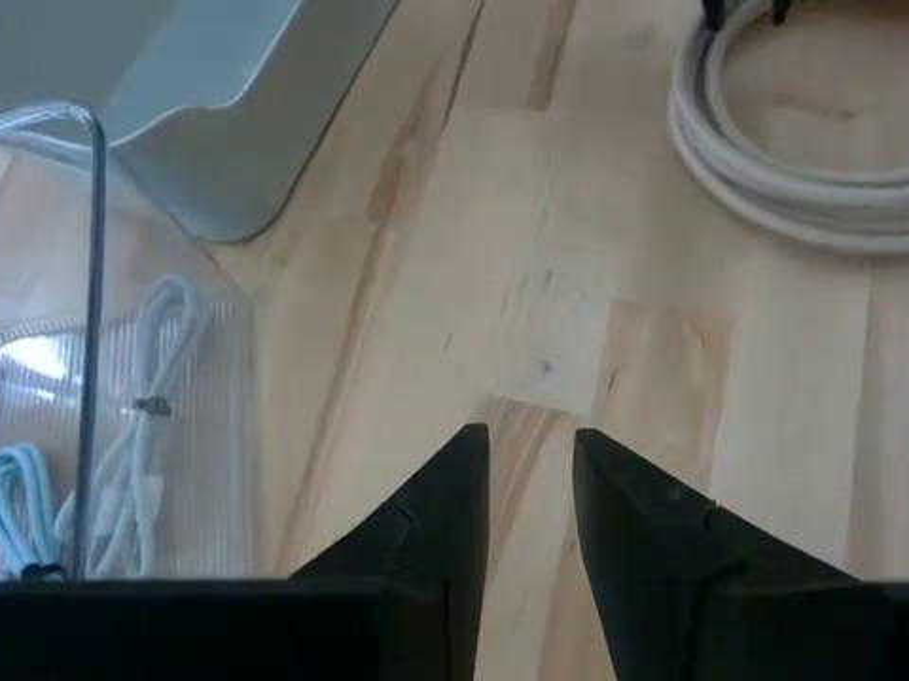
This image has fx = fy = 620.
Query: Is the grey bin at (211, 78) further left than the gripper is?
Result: yep
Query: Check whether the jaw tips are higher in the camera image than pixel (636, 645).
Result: yep
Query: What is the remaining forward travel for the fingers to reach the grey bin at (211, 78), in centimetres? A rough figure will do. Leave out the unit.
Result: 24
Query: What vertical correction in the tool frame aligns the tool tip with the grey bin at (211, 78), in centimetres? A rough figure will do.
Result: up by 8
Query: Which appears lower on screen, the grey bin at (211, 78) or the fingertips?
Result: the fingertips
